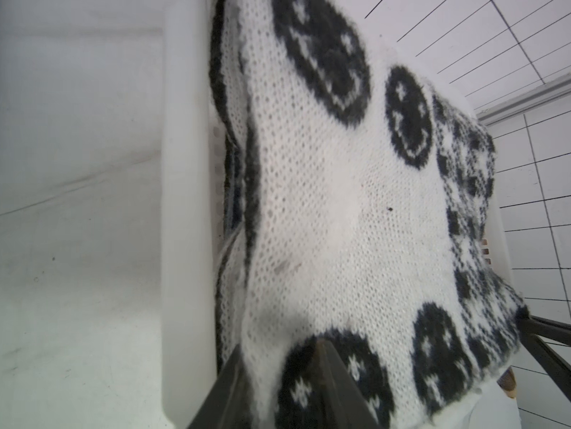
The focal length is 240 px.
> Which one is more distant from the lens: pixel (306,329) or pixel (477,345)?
pixel (477,345)
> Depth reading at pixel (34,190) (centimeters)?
13.4
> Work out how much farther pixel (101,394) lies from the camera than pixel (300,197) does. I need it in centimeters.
5.2
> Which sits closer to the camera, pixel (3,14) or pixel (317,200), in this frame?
pixel (317,200)
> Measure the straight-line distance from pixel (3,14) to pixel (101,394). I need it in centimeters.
22.9
